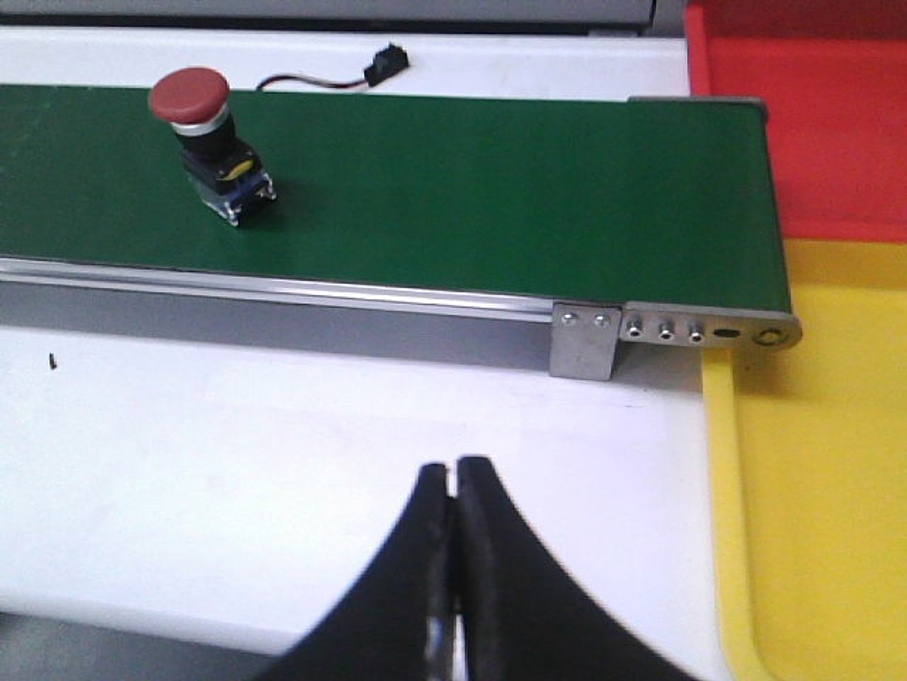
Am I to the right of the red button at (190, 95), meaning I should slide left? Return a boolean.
True
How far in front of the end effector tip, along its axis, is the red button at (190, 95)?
24.9 centimetres.
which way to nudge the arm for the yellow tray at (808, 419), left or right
Right.
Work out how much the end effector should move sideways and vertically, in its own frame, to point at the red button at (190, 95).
Left: 12.3 centimetres; up: 5.6 centimetres.
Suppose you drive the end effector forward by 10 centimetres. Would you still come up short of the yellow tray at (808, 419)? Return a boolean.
True
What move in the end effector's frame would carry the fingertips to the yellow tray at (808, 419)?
Right: 18.2 centimetres; down: 10.0 centimetres; forward: 21.7 centimetres.
